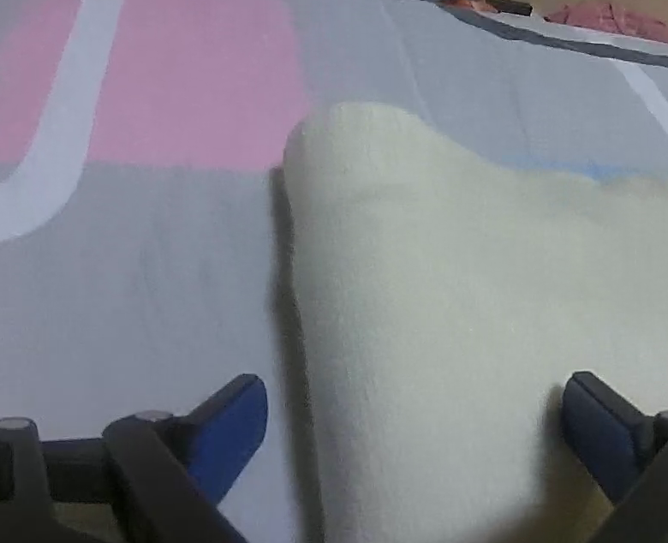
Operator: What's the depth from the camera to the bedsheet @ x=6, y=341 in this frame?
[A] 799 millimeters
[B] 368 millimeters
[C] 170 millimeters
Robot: [C]
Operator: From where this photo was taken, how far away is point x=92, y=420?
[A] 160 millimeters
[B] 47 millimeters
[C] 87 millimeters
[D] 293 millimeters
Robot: [A]
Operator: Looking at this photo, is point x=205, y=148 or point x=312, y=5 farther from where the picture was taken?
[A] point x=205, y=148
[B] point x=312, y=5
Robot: [B]
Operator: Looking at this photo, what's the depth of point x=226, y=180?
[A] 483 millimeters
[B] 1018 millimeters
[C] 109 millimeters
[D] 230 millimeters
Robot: [D]
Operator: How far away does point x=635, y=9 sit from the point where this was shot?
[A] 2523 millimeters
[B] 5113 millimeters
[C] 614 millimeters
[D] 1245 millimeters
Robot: [D]
